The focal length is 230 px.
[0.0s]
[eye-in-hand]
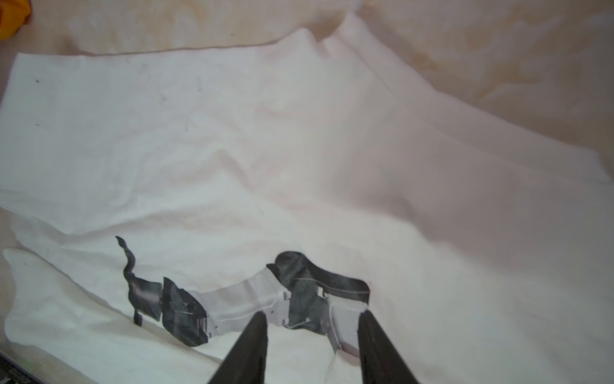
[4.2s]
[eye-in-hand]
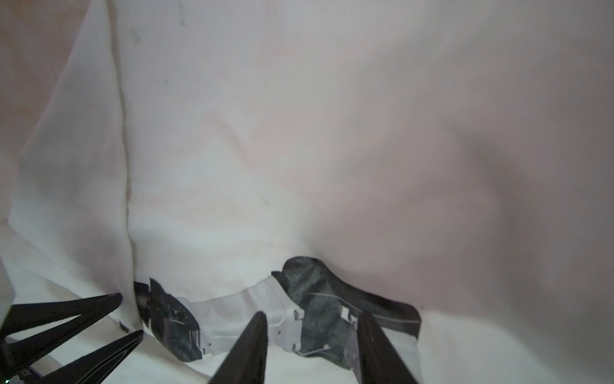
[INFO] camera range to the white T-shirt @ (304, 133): 4.3 inches
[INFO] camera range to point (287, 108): 4.4 inches
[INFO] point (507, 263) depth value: 3.6 inches
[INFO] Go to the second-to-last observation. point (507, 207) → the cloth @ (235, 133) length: 7.1 inches
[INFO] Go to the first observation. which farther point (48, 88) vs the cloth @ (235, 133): point (48, 88)
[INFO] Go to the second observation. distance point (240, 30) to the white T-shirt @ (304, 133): 2.3 inches
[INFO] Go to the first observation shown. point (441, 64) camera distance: 4.9 inches
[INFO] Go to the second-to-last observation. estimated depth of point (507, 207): 4.9 inches
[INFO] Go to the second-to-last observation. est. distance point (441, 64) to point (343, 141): 2.6 inches
